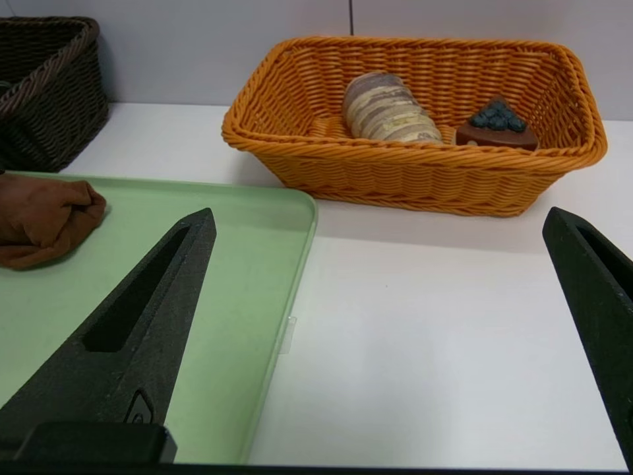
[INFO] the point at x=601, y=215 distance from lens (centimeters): 36.3
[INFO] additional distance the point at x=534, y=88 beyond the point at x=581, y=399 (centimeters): 15.4
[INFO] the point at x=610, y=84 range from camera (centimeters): 43.1
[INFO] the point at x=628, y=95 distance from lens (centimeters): 43.5
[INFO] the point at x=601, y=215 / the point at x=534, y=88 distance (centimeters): 14.3
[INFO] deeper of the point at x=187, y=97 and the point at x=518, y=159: point at x=187, y=97
